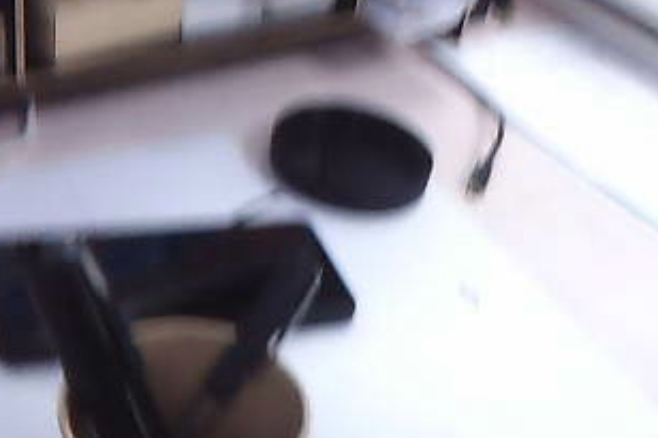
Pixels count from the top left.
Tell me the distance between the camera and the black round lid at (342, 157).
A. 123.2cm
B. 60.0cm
B
